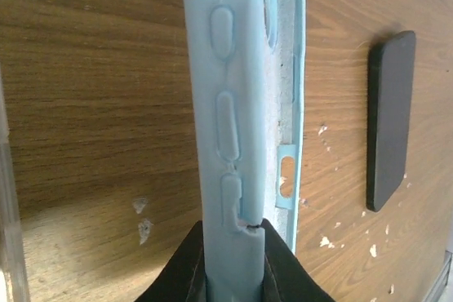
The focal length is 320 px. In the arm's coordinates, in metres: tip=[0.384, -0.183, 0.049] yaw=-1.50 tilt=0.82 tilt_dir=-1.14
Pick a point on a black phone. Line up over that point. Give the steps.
Black phone: pixel (391, 58)
Spot straight below the gripper: (162, 203)
Gap right in the image ≈ 0.192 m
Gap up in the image ≈ 0.054 m
Image right, in the arm's axes = (cos(yaw), sin(yaw)) = (cos(-1.50), sin(-1.50)) = (0.071, -0.997)
Image up, in the arm's axes = (-sin(yaw), cos(yaw)) = (0.997, 0.071)
Move = gap right × image right + gap up × image up = 0.192 × (0.071, -0.997) + 0.054 × (0.997, 0.071) = (0.067, -0.188) m
Target = tip + move = (0.384, -0.183) + (0.067, -0.188) = (0.451, -0.371) m
Distance to move = √(0.067² + (-0.188)²) = 0.200 m
Lined up already (within 0.02 m)? 0.200 ≥ 0.02, so no
